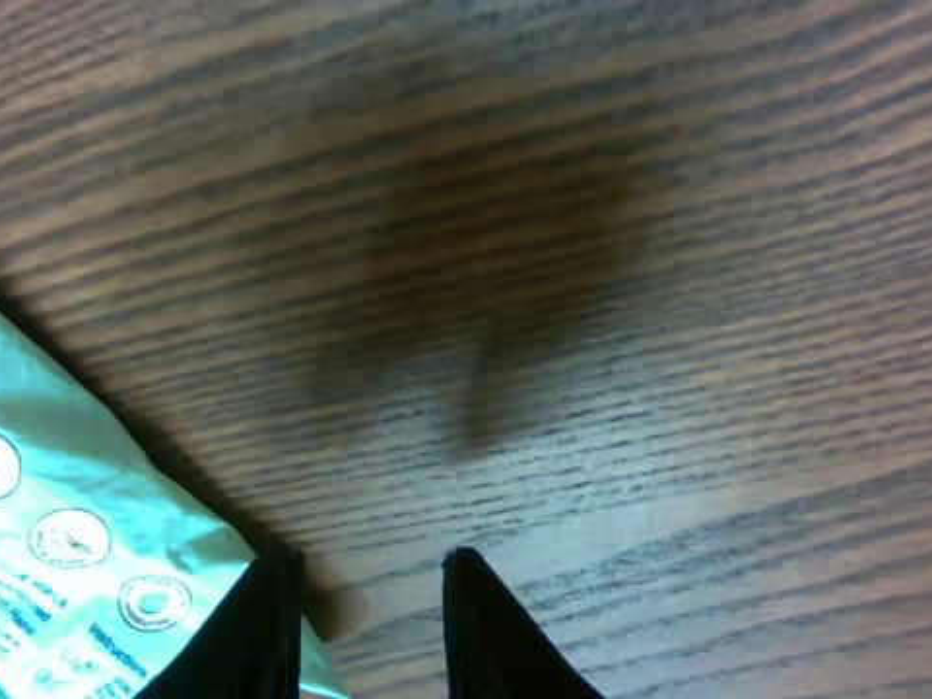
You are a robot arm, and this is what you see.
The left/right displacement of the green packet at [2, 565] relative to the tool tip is 6 centimetres left.
